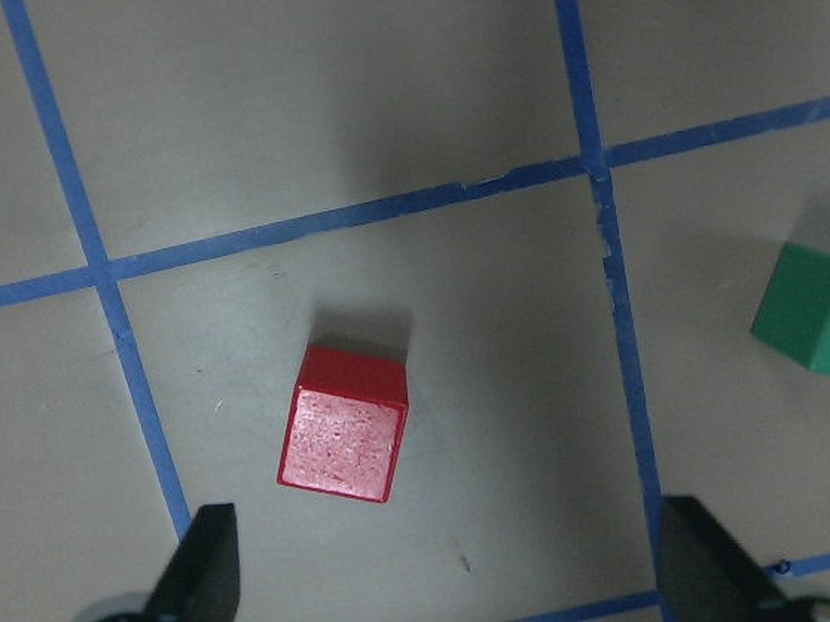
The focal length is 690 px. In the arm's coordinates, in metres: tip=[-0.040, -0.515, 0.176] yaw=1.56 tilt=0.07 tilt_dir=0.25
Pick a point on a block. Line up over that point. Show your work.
Block: pixel (350, 398)
Spot straight below the gripper: (410, 319)
Error right in the picture ≈ -0.028 m
Error up in the picture ≈ -0.021 m
Picture right, in the arm's axes = (cos(yaw), sin(yaw)) = (cos(1.56), sin(1.56)) = (0.011, 1.000)
Picture up, in the arm's axes = (-sin(yaw), cos(yaw)) = (-1.000, 0.011)
Move = error right × picture right + error up × picture up = -0.028 × (0.011, 1.000) + (-0.021) × (-1.000, 0.011) = (0.021, -0.028) m
Target = tip + move = (-0.040, -0.515) + (0.021, -0.028) = (-0.019, -0.543) m
Length of the move = √(0.021² + (-0.028)²) = 0.035 m
Already lined up (within 0.02 m)? 0.035 ≥ 0.02, so no
